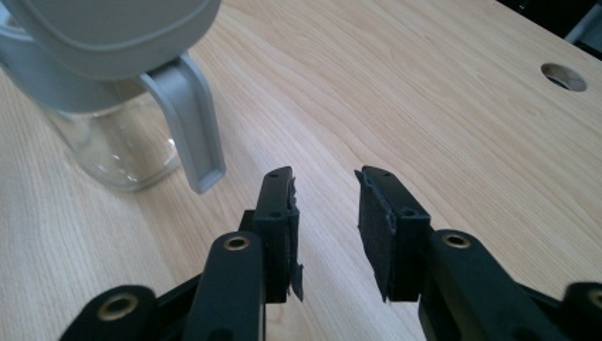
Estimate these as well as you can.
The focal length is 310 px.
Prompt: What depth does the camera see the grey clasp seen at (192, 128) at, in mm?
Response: 137 millimeters

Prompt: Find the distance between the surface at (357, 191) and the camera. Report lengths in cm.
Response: 21 centimeters

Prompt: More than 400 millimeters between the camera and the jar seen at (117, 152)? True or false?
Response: false

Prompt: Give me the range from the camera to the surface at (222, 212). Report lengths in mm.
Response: 191 millimeters

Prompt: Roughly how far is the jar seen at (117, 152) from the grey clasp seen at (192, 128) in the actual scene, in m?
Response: 0.10 meters

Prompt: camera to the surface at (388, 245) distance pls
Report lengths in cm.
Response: 8 centimeters

